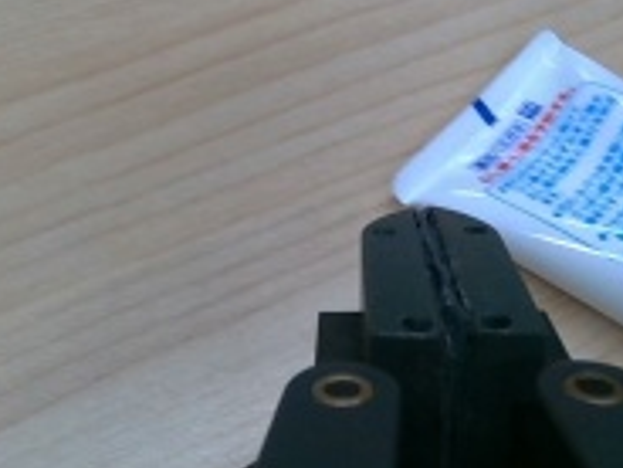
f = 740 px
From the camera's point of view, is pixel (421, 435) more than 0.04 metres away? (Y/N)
Y
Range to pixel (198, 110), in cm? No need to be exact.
18 centimetres
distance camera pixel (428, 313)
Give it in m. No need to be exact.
0.08 metres
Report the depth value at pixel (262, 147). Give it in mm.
174 millimetres
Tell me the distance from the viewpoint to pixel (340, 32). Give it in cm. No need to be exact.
19 centimetres
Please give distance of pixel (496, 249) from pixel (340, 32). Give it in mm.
111 millimetres
